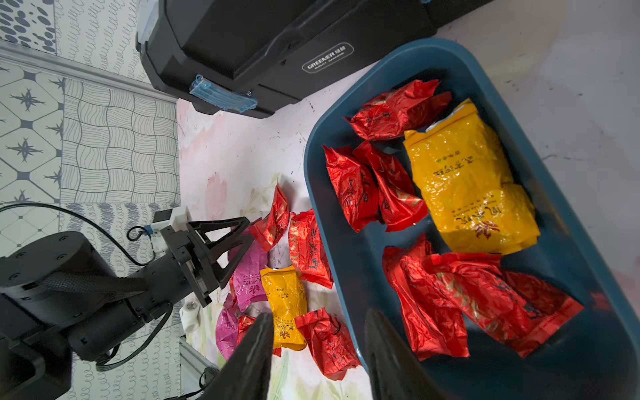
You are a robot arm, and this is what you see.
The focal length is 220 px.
Input: Looking at the picture, are the fingertips to the right or to the left of the yellow tea bag at pixel (481, 209)?
Output: left
Input: As seen from the wrist camera, should the red tea bag at pixel (403, 207) be pushed left or right so that it lines up with the gripper?
Output: left
